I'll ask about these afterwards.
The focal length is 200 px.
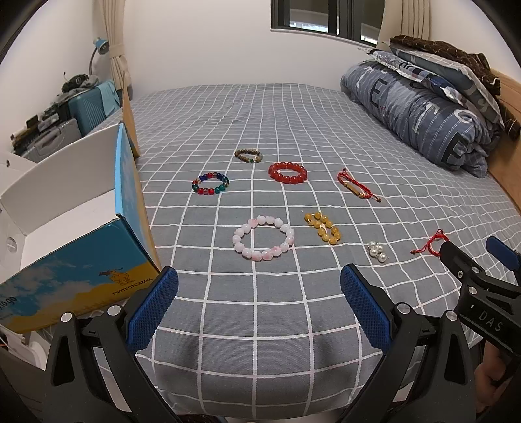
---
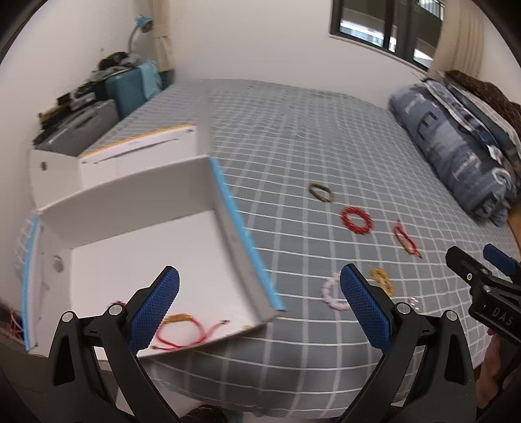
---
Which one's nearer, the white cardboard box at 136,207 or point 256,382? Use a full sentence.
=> Between the white cardboard box at 136,207 and point 256,382, the one that comes first in depth is point 256,382.
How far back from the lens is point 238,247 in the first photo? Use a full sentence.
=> Relative to the camera, point 238,247 in the first photo sits at a depth of 229 millimeters.
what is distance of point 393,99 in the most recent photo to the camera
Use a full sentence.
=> Point 393,99 in the most recent photo is at a depth of 871 millimeters.
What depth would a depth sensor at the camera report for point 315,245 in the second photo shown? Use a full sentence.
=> Judging by eye, point 315,245 in the second photo shown is 334 millimeters from the camera.
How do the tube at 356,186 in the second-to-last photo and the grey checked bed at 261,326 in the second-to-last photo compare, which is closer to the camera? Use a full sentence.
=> Depth-wise, of the tube at 356,186 in the second-to-last photo and the grey checked bed at 261,326 in the second-to-last photo, the nearer is the grey checked bed.
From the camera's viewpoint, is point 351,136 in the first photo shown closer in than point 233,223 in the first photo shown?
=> No
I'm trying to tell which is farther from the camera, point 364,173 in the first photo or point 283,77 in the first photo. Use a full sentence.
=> Of point 364,173 in the first photo and point 283,77 in the first photo, the camera is farther from point 283,77 in the first photo.
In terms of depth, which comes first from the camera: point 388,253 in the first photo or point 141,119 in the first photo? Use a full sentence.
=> Weighing point 388,253 in the first photo against point 141,119 in the first photo for camera distance, the nearer is point 388,253 in the first photo.
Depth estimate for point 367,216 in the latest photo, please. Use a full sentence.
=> The distance between the lens and point 367,216 in the latest photo is 387 millimeters.
